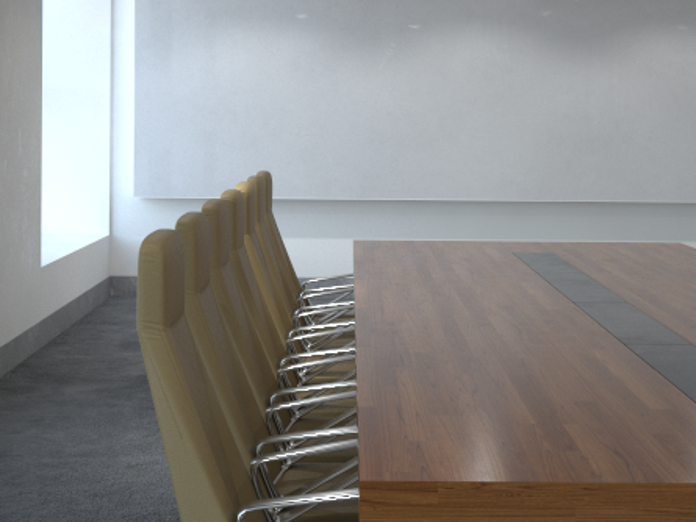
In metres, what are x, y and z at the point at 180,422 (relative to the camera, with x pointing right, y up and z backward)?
(-0.46, -0.44, -3.89)

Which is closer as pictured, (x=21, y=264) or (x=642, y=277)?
(x=642, y=277)

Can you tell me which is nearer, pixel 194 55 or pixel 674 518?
pixel 674 518

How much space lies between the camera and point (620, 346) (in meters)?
5.26

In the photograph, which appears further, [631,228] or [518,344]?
[631,228]

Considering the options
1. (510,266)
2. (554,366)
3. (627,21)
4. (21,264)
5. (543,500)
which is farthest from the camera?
(627,21)

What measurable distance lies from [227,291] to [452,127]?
796 cm

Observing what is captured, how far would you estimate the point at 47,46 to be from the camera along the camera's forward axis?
13296mm

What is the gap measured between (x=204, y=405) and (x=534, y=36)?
9565 millimetres

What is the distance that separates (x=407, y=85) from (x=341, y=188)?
1170mm

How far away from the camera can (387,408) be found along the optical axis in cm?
410

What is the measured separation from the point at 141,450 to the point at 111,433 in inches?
17.5

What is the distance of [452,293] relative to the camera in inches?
268

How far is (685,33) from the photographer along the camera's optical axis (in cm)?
1311

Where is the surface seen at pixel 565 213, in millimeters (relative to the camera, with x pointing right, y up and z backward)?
(2117, 467, -13491)

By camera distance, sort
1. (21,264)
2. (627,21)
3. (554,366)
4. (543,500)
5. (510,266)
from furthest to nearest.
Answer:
(627,21) → (21,264) → (510,266) → (554,366) → (543,500)

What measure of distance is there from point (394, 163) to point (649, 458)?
982 cm

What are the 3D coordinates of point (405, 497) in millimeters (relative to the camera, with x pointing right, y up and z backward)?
(136, -550, -3298)

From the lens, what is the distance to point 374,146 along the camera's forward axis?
13225 mm

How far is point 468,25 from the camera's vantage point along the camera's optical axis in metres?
13.1

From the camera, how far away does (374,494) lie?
10.8 ft

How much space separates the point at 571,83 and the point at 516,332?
7.96 meters

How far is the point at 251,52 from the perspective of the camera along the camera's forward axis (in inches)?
517
